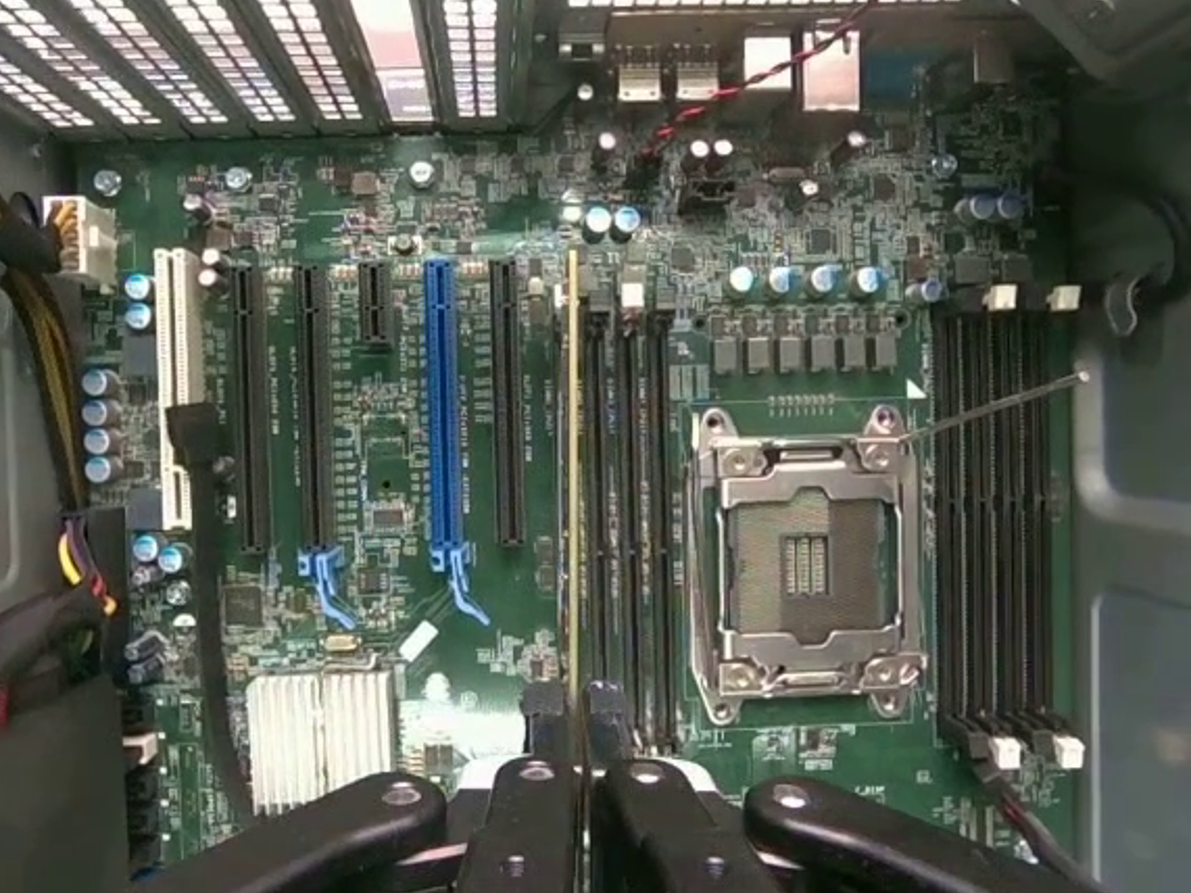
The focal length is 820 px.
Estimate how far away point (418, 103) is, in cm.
24.4
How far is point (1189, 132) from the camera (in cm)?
22.7
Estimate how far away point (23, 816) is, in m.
0.195
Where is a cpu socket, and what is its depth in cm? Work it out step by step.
Position in the image: (806, 549)
Opposite edges: (799, 438), (807, 694)
Size in the image = √((807 − 799)² + (694 − 438)²) = 256 px
True size ≈ 8.4 cm
Depth = focal length × true size ÷ size in the image = 820 × 8.4 ÷ 256 = 26.9 cm
